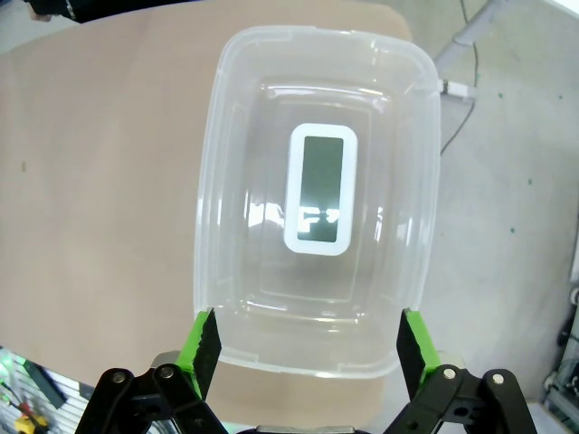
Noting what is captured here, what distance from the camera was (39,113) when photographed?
1.326ft

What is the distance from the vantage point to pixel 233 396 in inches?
16.29

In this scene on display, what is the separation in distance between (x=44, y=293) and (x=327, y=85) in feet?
1.740

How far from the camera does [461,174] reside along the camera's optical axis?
123.6 cm

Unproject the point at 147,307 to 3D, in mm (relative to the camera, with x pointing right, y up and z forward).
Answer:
(-194, -114, 412)

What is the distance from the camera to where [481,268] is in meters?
1.257

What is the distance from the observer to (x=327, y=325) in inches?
15.61

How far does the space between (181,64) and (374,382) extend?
1.627 feet

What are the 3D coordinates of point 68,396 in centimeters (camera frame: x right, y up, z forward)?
(-55.1, -42.9, 60.5)

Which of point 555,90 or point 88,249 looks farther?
point 555,90

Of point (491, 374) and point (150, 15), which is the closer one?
point (491, 374)

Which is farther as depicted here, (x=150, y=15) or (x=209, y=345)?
(x=150, y=15)

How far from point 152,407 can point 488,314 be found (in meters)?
1.553

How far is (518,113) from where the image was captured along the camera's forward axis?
3.909 ft

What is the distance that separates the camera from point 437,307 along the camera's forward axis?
1.278m

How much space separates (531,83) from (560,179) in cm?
48.3

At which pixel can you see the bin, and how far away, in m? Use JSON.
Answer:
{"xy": [412, 181], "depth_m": 0.325}

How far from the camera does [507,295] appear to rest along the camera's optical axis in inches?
49.49
